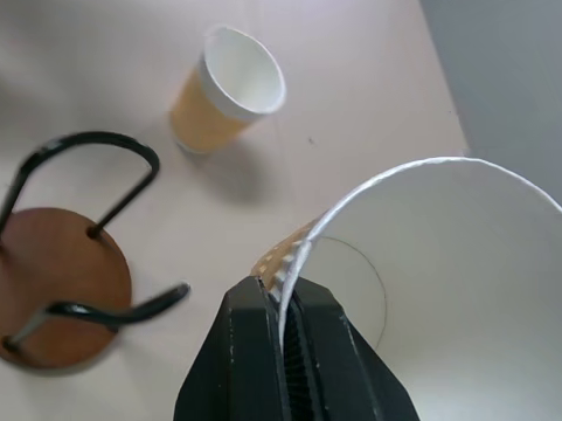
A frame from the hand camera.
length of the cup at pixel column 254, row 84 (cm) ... 10
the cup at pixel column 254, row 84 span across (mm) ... 63
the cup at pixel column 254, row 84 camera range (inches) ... 15
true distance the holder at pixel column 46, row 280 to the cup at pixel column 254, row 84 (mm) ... 225
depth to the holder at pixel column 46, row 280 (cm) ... 30
